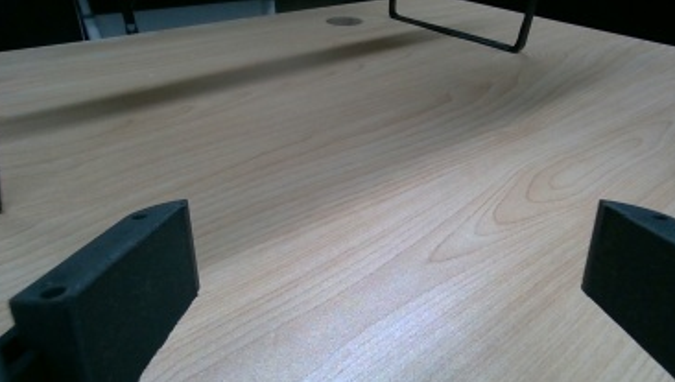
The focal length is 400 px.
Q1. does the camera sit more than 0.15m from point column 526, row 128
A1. yes

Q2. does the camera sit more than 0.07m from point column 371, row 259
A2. yes

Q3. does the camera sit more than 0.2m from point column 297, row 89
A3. yes

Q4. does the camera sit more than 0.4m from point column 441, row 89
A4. no

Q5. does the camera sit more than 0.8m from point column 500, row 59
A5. no

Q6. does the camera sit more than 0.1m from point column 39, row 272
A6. yes

